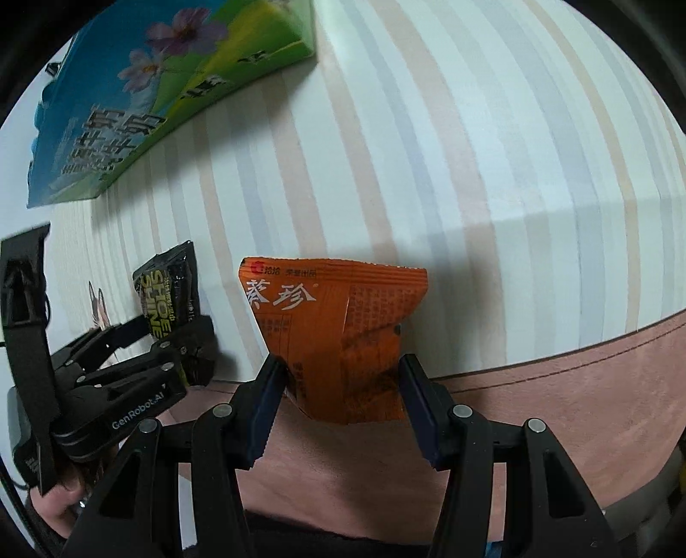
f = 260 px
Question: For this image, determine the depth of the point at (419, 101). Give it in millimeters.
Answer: 96

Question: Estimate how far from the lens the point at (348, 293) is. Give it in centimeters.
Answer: 9.7

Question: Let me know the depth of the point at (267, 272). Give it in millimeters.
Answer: 102

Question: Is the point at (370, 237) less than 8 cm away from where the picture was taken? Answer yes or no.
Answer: no

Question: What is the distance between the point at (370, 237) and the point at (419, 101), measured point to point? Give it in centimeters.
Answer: 7.1

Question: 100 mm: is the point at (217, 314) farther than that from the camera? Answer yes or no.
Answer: yes

